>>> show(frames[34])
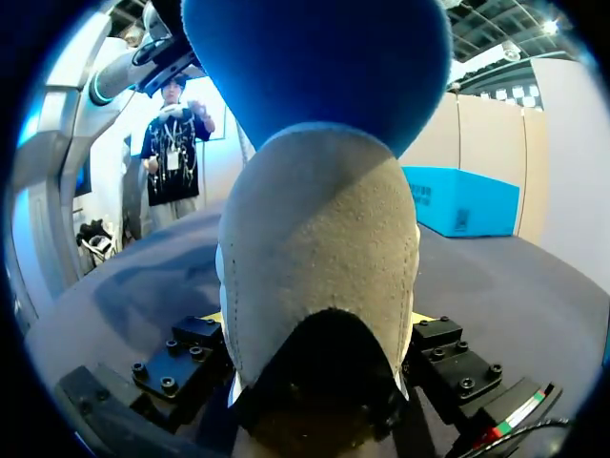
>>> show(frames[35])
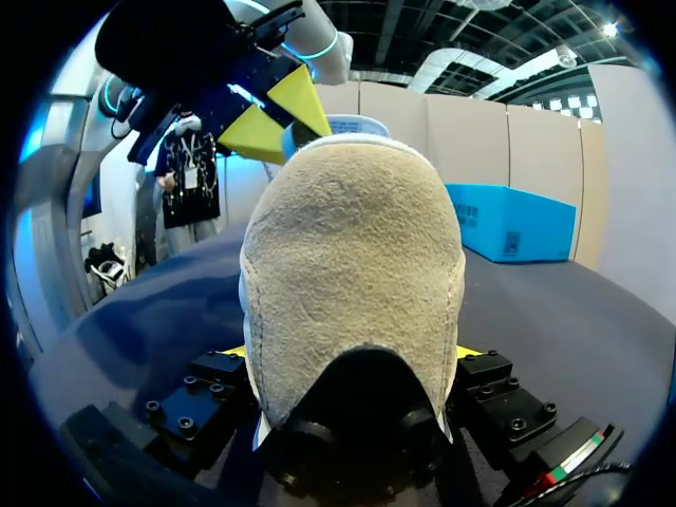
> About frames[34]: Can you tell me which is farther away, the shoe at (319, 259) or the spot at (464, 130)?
The spot at (464, 130).
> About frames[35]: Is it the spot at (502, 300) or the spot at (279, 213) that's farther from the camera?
The spot at (502, 300).
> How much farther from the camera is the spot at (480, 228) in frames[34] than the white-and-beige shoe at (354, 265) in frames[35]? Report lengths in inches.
11.6 inches.
